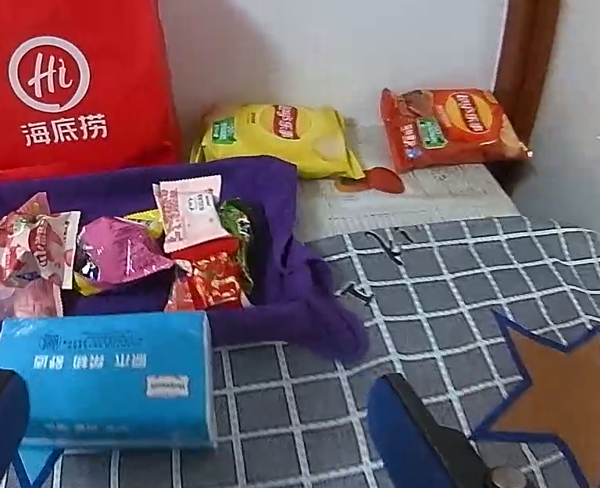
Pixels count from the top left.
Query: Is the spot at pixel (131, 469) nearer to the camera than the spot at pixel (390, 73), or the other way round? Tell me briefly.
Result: Looks like the spot at pixel (131, 469).
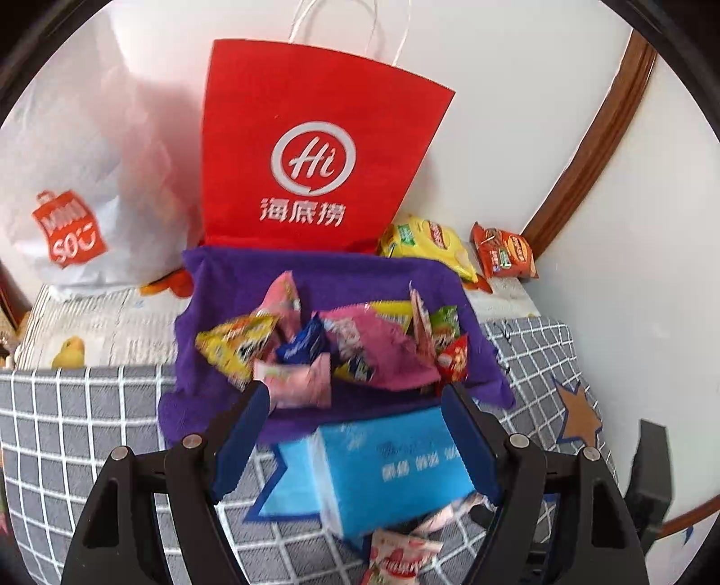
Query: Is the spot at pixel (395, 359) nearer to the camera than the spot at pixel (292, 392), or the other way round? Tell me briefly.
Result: Looks like the spot at pixel (292, 392).
